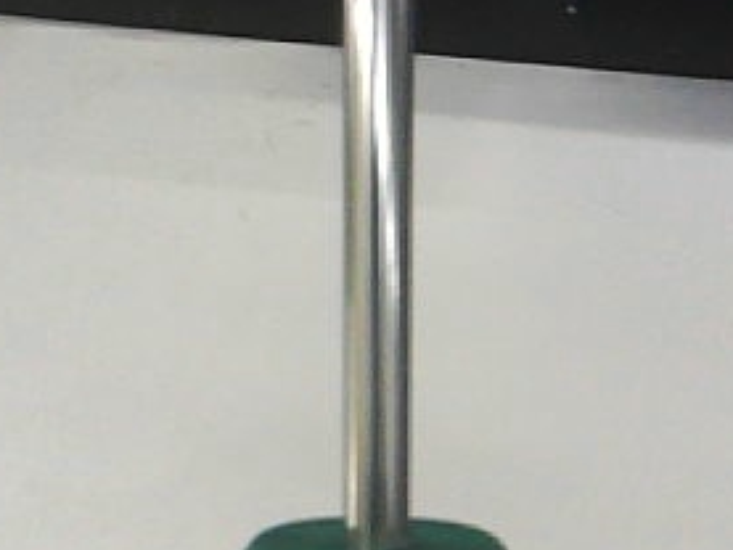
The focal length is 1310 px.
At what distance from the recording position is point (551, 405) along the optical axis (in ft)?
2.00

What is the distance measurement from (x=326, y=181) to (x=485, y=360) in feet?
0.54

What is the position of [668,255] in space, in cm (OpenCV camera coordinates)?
(15.6, -1.0, 68.0)

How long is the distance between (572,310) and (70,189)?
0.30 metres

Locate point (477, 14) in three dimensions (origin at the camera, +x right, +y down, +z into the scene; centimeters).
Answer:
(7.0, -16.4, 83.4)

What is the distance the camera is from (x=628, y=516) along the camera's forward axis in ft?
1.82

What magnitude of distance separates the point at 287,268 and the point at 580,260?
0.15 m

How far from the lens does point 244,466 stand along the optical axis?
597 millimetres

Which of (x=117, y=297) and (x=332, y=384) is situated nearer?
(x=332, y=384)

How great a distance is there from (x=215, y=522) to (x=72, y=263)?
0.675ft

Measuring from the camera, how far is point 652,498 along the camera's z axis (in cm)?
56.2

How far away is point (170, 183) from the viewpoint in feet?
2.50

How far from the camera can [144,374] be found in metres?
0.65

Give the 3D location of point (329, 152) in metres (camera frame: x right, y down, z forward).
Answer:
(-0.021, -0.071, 0.758)

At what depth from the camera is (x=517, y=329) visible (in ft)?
2.13

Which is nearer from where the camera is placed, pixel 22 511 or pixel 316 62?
pixel 22 511

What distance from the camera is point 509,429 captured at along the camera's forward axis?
1.968 ft

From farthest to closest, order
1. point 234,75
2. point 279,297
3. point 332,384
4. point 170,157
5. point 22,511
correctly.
1. point 234,75
2. point 170,157
3. point 279,297
4. point 332,384
5. point 22,511

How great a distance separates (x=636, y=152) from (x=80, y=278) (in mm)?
317

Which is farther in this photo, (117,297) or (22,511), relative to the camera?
(117,297)

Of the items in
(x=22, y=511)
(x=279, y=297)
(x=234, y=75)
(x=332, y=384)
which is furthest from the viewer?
(x=234, y=75)

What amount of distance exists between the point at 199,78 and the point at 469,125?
7.11 inches

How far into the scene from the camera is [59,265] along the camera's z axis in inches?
28.16
